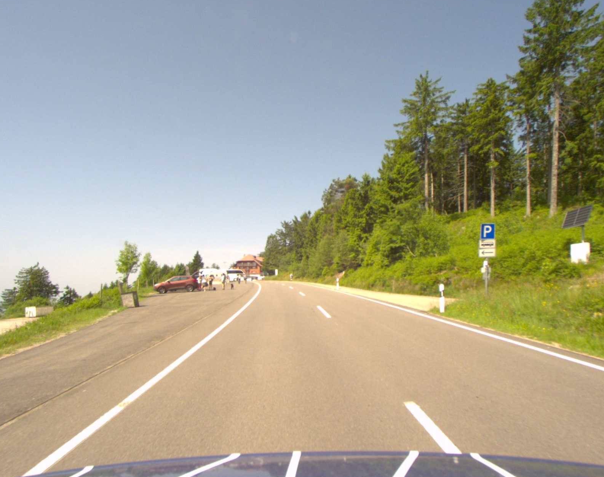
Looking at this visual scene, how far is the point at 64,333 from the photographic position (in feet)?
37.9

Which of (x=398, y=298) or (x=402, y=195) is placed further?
(x=402, y=195)

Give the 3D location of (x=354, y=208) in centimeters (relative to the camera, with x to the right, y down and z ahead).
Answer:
(724, -402, 4919)

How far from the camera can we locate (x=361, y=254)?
4695 cm

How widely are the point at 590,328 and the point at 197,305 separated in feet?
55.8

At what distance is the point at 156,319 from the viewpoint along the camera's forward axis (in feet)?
45.6

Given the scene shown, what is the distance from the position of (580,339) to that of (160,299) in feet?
83.0

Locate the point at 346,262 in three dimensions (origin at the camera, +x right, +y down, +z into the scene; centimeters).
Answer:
(582, 333, 4606)

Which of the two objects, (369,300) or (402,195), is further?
(402,195)

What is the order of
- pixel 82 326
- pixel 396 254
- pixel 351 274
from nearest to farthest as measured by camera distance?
1. pixel 82 326
2. pixel 396 254
3. pixel 351 274

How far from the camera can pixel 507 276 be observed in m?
20.5

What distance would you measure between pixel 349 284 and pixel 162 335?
31594 mm

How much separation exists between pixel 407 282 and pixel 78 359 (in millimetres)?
23299

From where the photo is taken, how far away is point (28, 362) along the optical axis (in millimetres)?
7358

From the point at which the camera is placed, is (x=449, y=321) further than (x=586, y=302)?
Yes

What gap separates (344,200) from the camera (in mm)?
67720

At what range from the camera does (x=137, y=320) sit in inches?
537

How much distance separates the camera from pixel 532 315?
420 inches

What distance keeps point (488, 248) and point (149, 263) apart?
40.4 m

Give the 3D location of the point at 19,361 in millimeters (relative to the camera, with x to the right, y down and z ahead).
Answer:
(-6391, 2772, 7467)

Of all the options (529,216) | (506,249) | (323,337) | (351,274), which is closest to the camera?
(323,337)

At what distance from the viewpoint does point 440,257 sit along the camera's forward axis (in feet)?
93.7

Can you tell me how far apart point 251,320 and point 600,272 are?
17482mm
